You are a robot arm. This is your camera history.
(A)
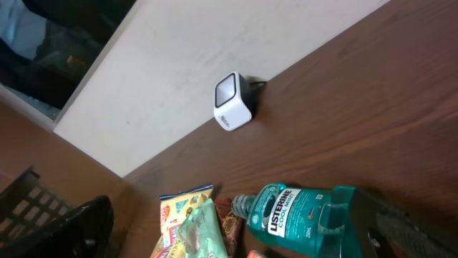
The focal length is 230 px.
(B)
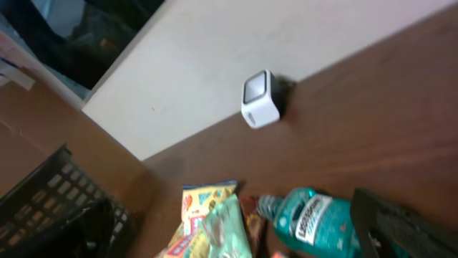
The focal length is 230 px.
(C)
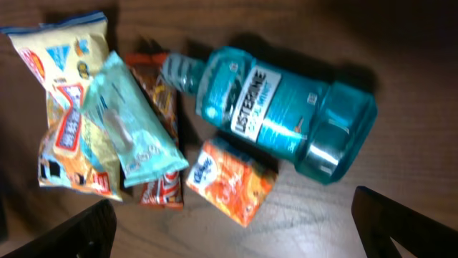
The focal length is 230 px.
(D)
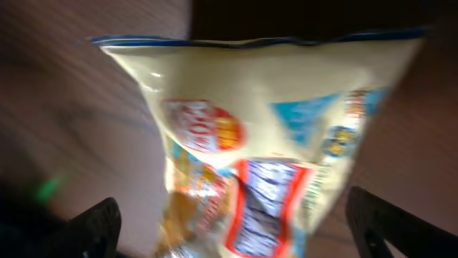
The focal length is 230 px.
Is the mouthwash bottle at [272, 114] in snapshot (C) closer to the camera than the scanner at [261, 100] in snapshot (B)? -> yes
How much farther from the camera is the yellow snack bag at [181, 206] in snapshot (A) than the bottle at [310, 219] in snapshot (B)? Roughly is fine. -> 16 cm
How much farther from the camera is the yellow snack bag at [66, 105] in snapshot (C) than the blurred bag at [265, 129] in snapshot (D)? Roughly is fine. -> 15 cm
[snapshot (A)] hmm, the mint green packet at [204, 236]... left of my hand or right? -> left
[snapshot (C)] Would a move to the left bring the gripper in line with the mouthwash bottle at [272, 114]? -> no
